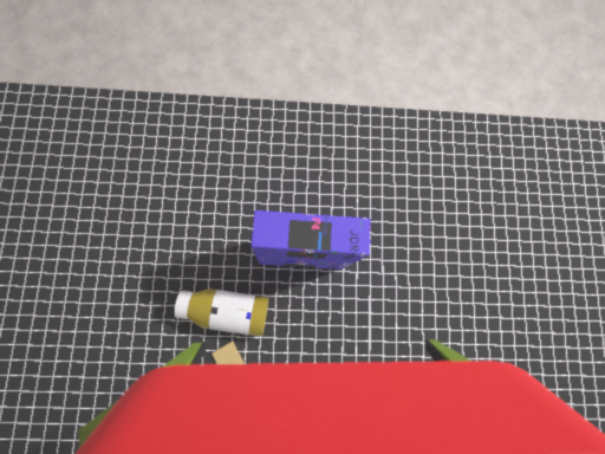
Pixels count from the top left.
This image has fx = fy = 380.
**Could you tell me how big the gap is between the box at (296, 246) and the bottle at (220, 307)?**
around 3.8cm

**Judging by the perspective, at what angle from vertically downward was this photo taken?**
around 12 degrees

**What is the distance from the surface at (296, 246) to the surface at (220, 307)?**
around 13.9cm

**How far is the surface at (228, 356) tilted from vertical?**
around 90 degrees

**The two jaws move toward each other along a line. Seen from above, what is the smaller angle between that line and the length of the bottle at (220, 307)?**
around 9 degrees

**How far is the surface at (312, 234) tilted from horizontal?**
around 0 degrees

